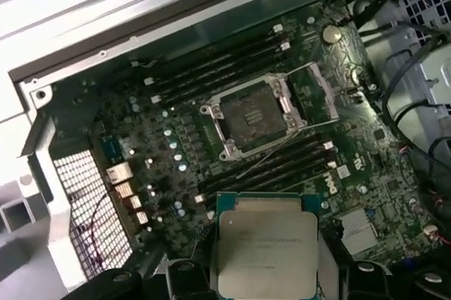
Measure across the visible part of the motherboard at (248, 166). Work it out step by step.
Real size: about 29.6 cm
Endpoints: (120, 208), (382, 124)
Size in the image = sqrt((382 - 120)^2 + (208 - 124)^2) = 275 px
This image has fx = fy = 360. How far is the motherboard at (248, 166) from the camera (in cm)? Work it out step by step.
Depth = focal length * real size / size in the image = 360 * 29.6 / 275 = 38.7 cm
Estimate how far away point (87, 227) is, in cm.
27.8
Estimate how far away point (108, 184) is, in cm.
35.8
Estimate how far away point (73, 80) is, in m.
0.298
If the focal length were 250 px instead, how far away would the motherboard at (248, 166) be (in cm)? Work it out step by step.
Depth = focal length * real size / size in the image = 250 * 29.6 / 275 = 26.9 cm
